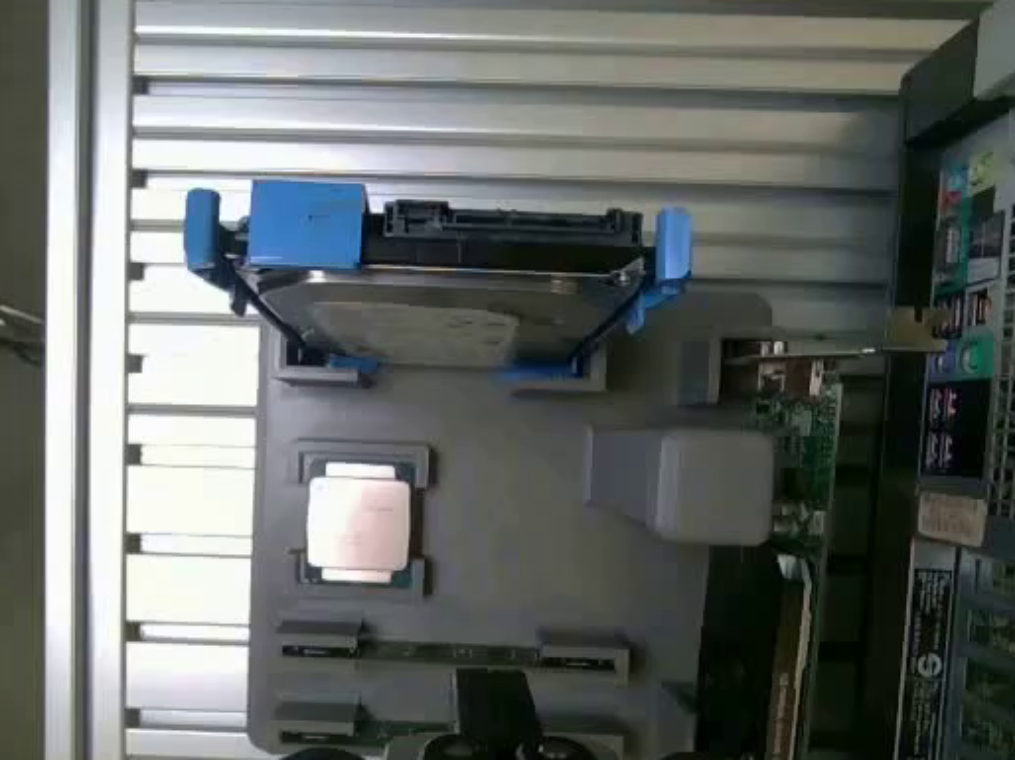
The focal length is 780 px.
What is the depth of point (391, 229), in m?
0.184
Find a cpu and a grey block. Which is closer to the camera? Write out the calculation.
Cpu: pixel (360, 524), depth ~ 32.0 cm
Grey block: pixel (680, 482), depth ~ 19.5 cm
Comparison: 19.5 < 32.0
Answer: grey block
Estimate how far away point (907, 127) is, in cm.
31.0
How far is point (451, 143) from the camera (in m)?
0.334
